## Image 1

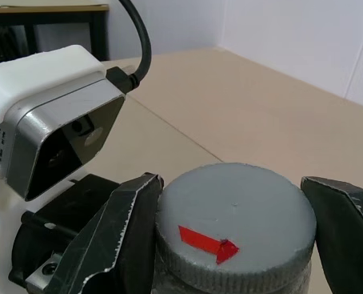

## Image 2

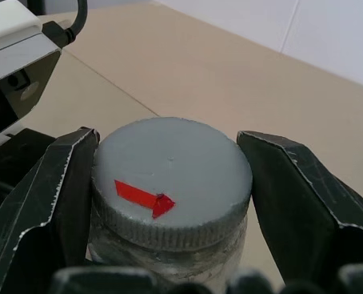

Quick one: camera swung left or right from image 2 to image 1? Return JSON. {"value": "left"}
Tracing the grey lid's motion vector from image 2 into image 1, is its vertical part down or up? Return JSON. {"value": "down"}
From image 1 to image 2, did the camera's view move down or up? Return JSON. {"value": "down"}
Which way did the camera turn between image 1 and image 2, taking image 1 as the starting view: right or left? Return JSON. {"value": "right"}
